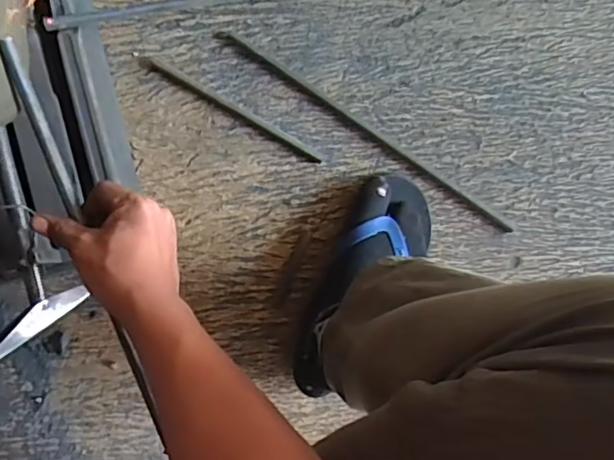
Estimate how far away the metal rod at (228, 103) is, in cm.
63.8
